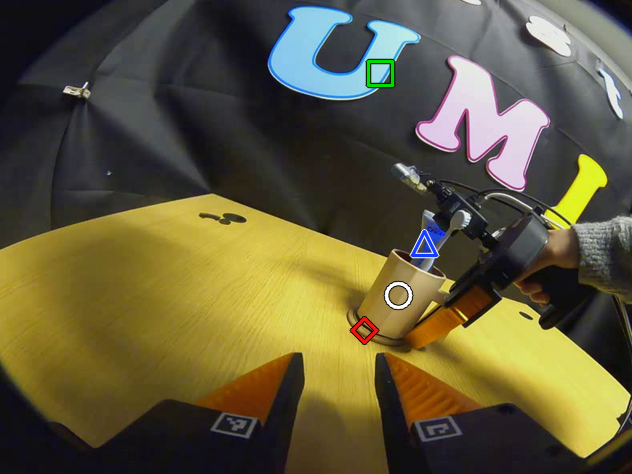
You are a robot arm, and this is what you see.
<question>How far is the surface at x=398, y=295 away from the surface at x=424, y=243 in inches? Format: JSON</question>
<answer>{"result_in": 3.1}</answer>
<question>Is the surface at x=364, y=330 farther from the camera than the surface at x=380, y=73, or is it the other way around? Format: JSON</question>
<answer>{"result": "surface at x=380, y=73"}</answer>
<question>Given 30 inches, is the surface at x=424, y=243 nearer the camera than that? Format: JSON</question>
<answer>{"result": true}</answer>
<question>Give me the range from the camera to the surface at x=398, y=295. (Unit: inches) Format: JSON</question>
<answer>{"result_in": 10.6}</answer>
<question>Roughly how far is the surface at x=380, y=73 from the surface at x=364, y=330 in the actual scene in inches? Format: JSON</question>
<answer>{"result_in": 22.5}</answer>
